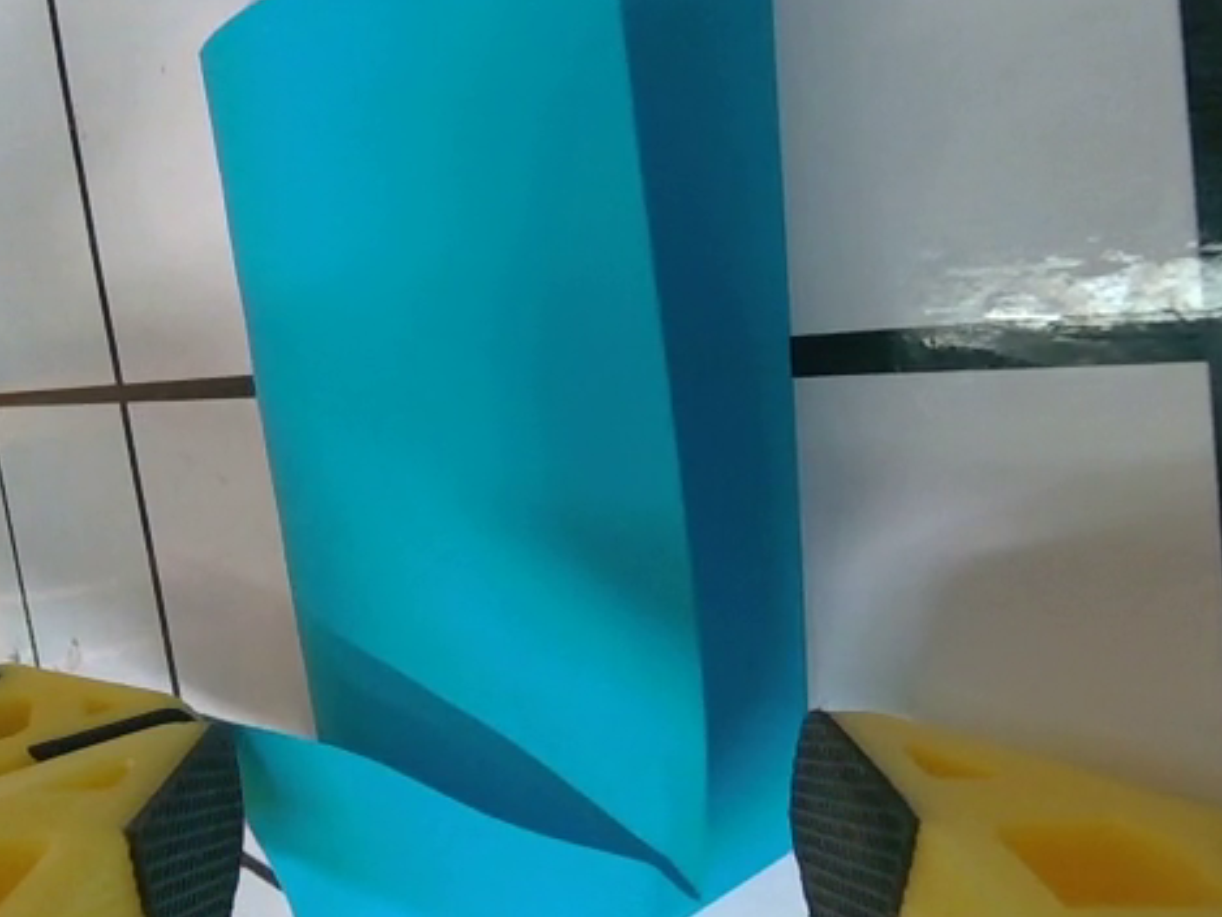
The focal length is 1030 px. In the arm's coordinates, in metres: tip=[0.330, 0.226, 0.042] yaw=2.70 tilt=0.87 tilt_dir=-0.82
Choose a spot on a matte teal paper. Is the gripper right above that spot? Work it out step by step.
Matte teal paper: at (504, 157)
Where the gripper would land: (656, 700)
Error right in the picture ~ -0.018 m
Error up in the picture ~ 0.055 m
Picture right, in the arm's axes = (cos(yaw), sin(yaw)) = (cos(2.70), sin(2.70)) = (-0.904, 0.427)
Picture up, in the arm's axes = (-sin(yaw), cos(yaw)) = (-0.427, -0.904)
Move = error right * picture right + error up * picture up = -0.018 * (-0.904, 0.427) + 0.055 * (-0.427, -0.904) = (-0.007, -0.057) m
Target = tip + move = (0.330, 0.226) + (-0.007, -0.057) = (0.323, 0.169) m
Distance to move = sqrt((-0.007)**2 + (-0.057)**2) = 0.057 m
Lined up (within 0.02 m)? 0.057 >= 0.02, so no
